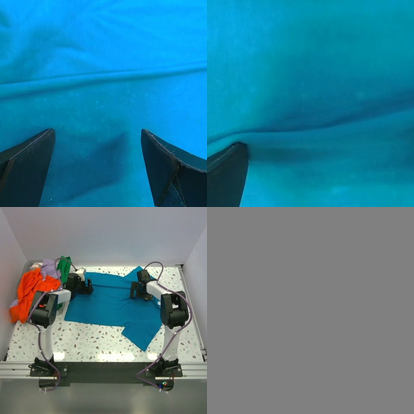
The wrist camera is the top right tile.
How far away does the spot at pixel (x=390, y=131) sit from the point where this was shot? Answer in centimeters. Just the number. 14.0
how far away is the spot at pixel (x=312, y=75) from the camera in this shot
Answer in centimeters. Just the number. 13.5
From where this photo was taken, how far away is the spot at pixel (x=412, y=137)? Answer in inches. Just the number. 5.5
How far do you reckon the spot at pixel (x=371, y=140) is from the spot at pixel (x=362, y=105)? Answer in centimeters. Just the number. 1.7
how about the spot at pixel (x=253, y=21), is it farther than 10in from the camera no
